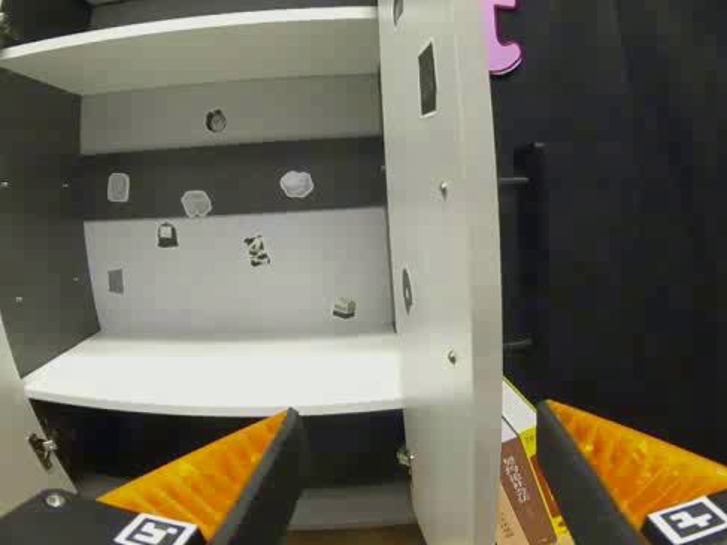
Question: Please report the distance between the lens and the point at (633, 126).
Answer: Looks like 92.5 centimetres.

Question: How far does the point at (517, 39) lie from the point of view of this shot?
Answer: Around 90.2 centimetres.

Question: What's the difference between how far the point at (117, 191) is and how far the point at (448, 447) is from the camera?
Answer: That's about 38.1 centimetres.

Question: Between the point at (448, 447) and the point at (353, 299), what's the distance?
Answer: Looks like 47.0 centimetres.

